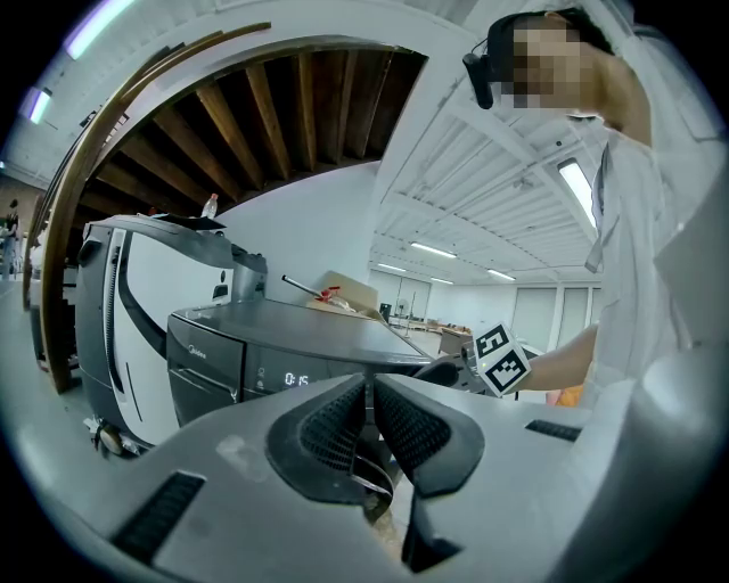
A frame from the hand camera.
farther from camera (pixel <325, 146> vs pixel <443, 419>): pixel <325, 146>
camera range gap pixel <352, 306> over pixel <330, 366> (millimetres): 1280
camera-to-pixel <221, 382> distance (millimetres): 242
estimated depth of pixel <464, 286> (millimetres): 4957
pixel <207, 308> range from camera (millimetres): 354
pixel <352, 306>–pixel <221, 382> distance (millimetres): 1325
